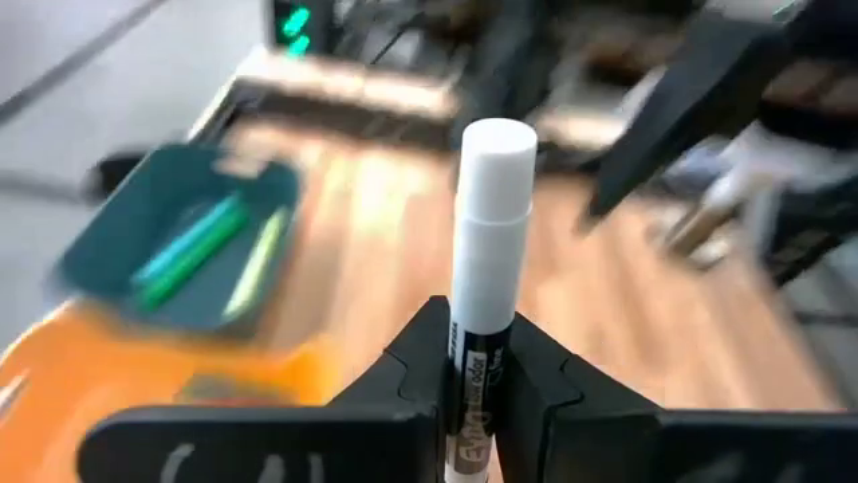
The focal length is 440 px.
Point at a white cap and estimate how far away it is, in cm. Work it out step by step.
Position in the image: (499, 140)
Opposite edges: (492, 221), (502, 118)
Size in pixels = √((502 - 492)² + (221 - 118)²) = 103 px
Physical size ≈ 1.5 cm
Depth = focal length × physical size / size in pixels = 440 × 1.5 / 103 = 6.4 cm
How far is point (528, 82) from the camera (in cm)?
17.4
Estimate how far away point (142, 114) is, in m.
1.876
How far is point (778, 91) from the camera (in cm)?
15.6
